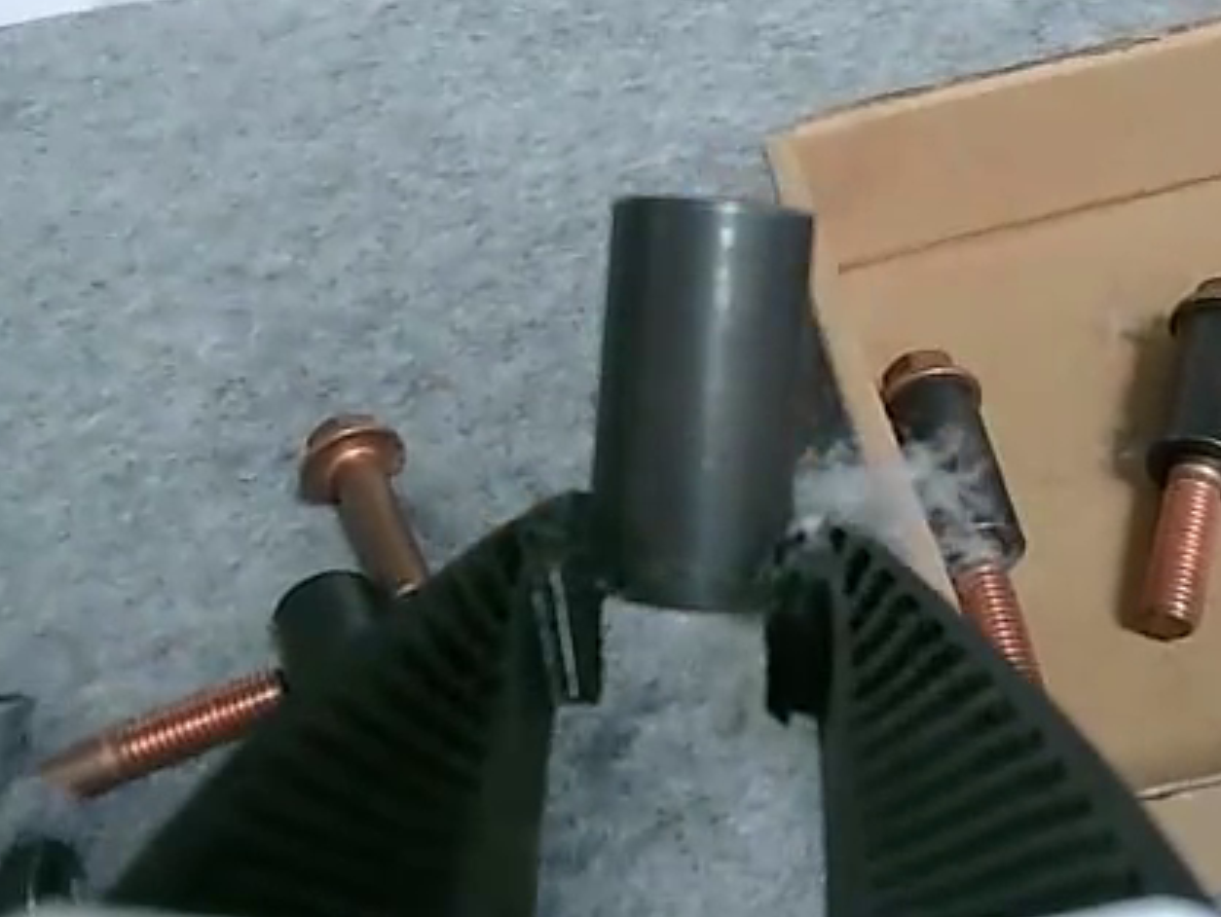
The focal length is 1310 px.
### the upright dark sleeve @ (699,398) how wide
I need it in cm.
1.9 centimeters

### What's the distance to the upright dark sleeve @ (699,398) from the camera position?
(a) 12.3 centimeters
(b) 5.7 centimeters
a

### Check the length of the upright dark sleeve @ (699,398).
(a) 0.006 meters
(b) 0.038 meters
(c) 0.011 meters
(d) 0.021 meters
b

